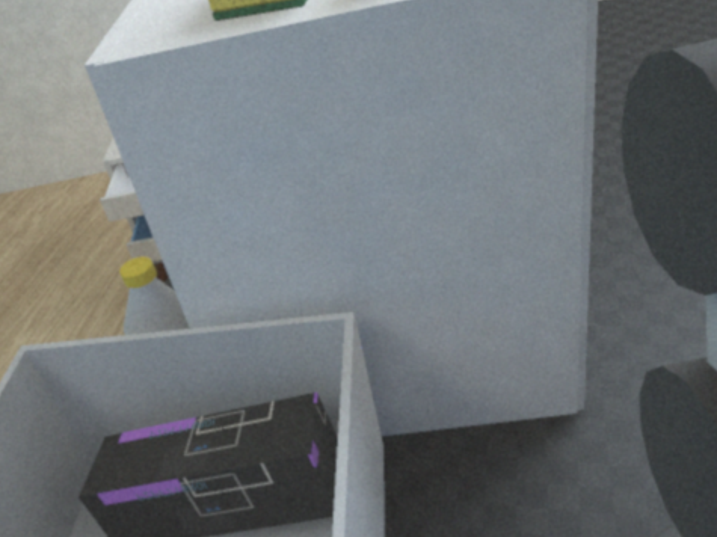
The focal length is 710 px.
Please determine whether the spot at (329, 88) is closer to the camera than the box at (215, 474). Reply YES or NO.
YES.

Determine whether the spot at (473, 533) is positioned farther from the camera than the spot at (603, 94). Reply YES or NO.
NO.

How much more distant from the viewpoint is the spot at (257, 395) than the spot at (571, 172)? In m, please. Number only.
0.103

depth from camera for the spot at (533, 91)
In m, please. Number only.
0.489

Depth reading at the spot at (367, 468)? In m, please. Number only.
0.550

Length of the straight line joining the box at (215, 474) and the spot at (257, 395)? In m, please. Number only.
0.093

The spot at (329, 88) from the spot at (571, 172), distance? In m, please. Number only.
0.184

